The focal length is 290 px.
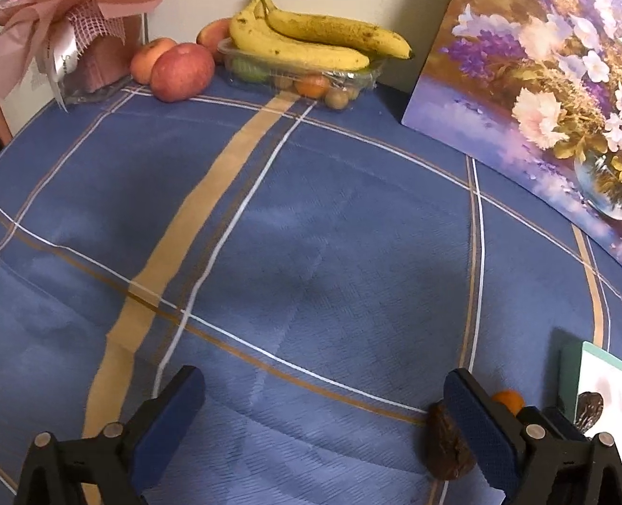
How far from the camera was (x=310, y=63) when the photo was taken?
0.859 ft

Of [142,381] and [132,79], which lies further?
[132,79]

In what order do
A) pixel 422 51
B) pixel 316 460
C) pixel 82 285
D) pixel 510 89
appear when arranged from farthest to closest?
pixel 422 51 → pixel 510 89 → pixel 82 285 → pixel 316 460

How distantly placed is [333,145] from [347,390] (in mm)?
215

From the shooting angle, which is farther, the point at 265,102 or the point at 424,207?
the point at 265,102

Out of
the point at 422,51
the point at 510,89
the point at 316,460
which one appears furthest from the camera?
the point at 422,51

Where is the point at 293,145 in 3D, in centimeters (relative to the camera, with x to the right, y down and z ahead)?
(-1.7, -10.0, 26.0)

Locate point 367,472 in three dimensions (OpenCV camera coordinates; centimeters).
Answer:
(3.4, 13.3, 13.8)

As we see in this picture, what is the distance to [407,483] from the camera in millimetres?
135

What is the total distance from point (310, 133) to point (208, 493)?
306mm

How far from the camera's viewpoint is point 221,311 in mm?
176

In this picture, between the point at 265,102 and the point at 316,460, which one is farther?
the point at 265,102

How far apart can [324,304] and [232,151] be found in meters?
0.16

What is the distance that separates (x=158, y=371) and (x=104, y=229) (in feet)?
0.41

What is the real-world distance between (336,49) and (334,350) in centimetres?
29.8

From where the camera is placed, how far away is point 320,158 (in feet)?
0.84

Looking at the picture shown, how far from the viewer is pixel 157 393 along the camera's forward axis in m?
0.14

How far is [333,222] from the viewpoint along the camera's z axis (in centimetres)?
22.2

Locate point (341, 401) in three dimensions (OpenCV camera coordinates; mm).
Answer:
(18, 90, 160)

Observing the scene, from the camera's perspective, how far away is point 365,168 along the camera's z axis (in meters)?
0.26

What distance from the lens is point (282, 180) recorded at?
9.28 inches

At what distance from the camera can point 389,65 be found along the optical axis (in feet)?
1.12

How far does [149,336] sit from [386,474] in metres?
0.17
